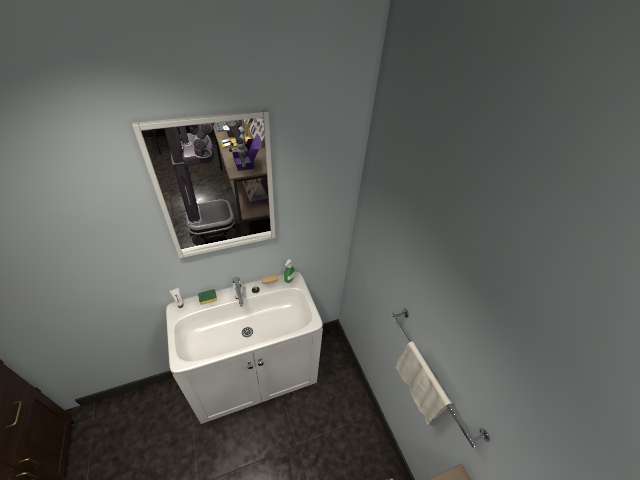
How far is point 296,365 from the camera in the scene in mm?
2060

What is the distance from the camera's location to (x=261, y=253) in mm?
1897

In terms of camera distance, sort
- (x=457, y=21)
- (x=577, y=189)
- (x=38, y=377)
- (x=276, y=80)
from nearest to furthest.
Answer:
(x=577, y=189), (x=457, y=21), (x=276, y=80), (x=38, y=377)

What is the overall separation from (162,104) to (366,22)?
819 mm

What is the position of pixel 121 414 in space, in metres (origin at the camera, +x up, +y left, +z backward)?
(-1.164, 1.324, -2.223)

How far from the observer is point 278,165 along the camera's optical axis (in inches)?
60.93

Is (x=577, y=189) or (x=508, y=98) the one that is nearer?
(x=577, y=189)

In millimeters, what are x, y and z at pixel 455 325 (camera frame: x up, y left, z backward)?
(-331, -525, -1292)

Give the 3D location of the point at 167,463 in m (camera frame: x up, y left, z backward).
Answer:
(-1.368, 0.933, -2.041)

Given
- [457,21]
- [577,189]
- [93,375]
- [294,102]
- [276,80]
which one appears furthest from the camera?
[93,375]

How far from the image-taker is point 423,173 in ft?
4.193

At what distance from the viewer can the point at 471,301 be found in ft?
3.863

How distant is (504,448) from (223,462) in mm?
1656

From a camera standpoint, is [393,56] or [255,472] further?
[255,472]

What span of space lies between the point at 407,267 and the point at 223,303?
104.8cm

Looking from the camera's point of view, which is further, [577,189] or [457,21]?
[457,21]

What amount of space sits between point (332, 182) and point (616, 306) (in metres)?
1.241

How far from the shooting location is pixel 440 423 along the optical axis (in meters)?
1.555

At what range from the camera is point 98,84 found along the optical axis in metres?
1.094

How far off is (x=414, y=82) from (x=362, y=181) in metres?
0.635

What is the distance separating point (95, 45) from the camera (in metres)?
1.026

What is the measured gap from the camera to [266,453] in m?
2.106

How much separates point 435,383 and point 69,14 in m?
1.780
